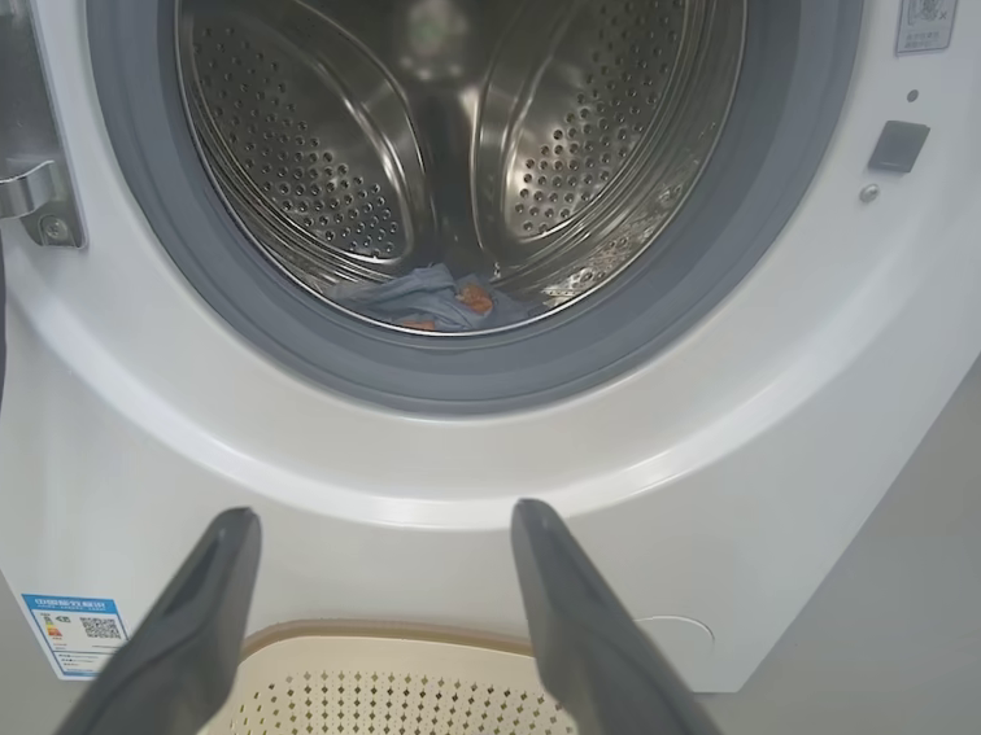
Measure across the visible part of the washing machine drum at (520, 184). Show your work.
Actual size ≈ 31.6 cm
Opposite edges: (129, 184), (806, 184)
Size in the image = 806 - 129 = 677 px
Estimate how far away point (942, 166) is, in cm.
29.0
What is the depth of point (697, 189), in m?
0.33
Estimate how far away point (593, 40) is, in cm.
55.0
